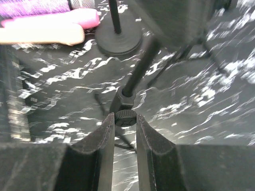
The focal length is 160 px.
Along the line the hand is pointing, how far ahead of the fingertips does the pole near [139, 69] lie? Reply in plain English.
Around 1.3 centimetres forward.
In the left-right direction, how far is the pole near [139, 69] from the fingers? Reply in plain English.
My estimate is 1.1 centimetres right.
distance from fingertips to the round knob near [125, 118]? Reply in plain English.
0.7 centimetres from the fingertips.
